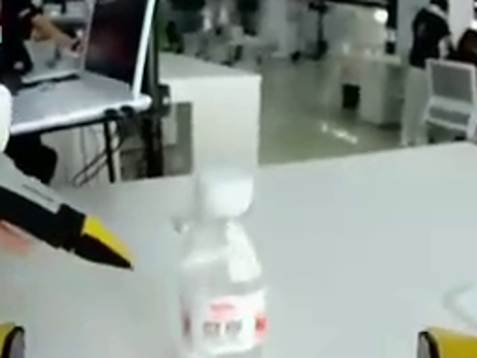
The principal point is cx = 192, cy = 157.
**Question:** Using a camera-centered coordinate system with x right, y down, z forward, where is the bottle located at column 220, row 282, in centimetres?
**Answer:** 0.3, 7.0, 21.9

